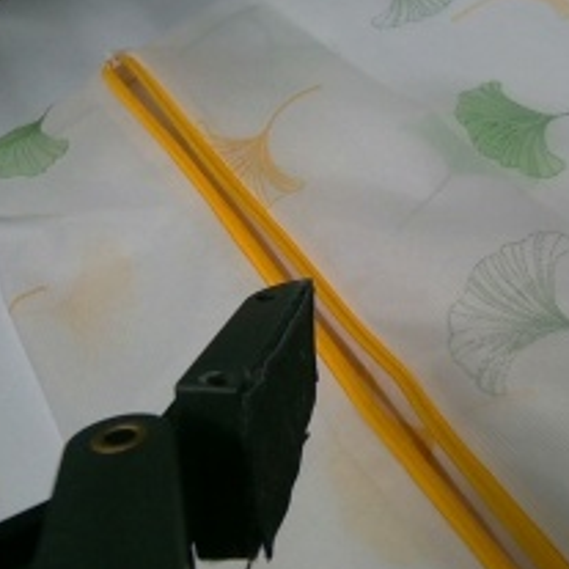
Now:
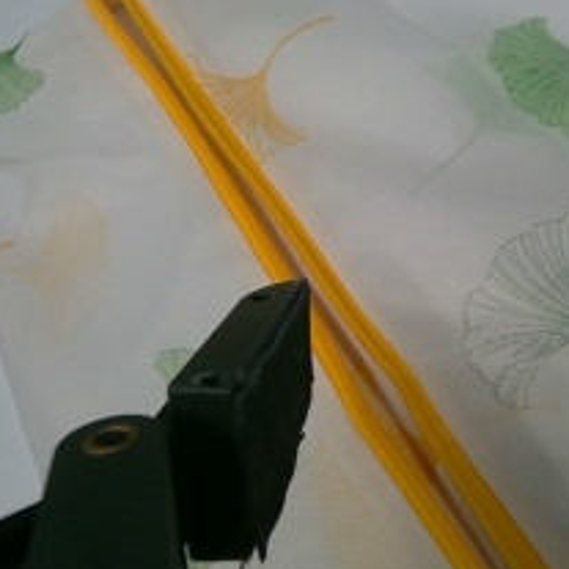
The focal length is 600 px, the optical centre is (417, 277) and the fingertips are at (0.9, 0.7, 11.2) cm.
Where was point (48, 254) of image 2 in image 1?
[78, 295]
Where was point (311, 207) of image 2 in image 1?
[313, 243]
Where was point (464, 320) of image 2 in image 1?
[448, 326]
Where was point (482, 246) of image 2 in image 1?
[460, 265]
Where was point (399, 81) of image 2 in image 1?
[382, 136]
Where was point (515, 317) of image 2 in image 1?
[490, 321]
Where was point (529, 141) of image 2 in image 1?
[492, 181]
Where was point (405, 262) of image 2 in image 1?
[396, 282]
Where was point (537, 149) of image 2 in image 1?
[500, 187]
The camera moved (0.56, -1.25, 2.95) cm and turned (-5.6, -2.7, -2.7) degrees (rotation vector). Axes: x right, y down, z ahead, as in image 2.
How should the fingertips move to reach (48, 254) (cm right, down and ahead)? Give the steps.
Match in image 1: (78, 295)
Lens distortion: small
Corrected for the turn = (78, 295) rotated by (5.6, 2.7, 2.7) degrees = (114, 222)
Disparity in x = 114 - 48 = 66 px
Pixels from centre = 114 - 417 = -303 px
Depth = (focal length * move right - pixels from centre * move ahead) / disparity = (600 * 0.56 - (-303) * 2.95) / 66 = (336 - (-893.85)) / 66 = 1229.85 / 66 = 18.6 cm
Right of the camera: about -11.6 cm
Down from the camera: about -0.7 cm
Offset = (right, down, depth) - fingertips = (-11.6, -0.7, 18.6) - (0.9, 0.7, 11.2) = (-12.5, -1.4, 7.4) cm
Between the fingers? no
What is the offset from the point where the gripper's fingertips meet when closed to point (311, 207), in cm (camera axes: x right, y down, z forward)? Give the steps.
Match in image 1: (313, 243)
Lens distortion: small
Corrected for the turn = (313, 243) rotated by (5.6, 2.7, 2.7) degrees = (344, 180)
Disparity in x = 344 - 311 = 33 px
Pixels from centre = 344 - 417 = -73 px
Depth = (focal length * move right - pixels from centre * move ahead) / disparity = (600 * 0.56 - (-73) * 2.95) / 33 = (336 - (-215.35)) / 33 = 551.35 / 33 = 16.7 cm
Right of the camera = (x - centre x) * depth / focal length = (311 - 417) * 16.7 / 600 = -3.0 cm
Down from the camera = (y - centre y) * depth / focal length = (207 - 277) * 16.7 / 600 = -1.9 cm
Offset = (right, down, depth) - fingertips = (-3.0, -1.9, 16.7) - (0.9, 0.7, 11.2) = (-3.9, -2.6, 5.5) cm
Between the fingers? no
